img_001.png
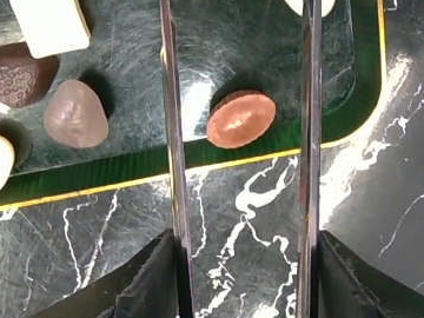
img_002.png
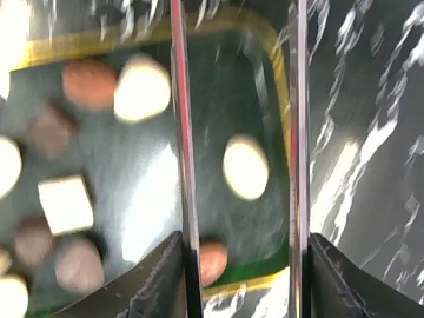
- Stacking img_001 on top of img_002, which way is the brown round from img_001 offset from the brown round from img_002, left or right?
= right
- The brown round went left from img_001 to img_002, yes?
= yes
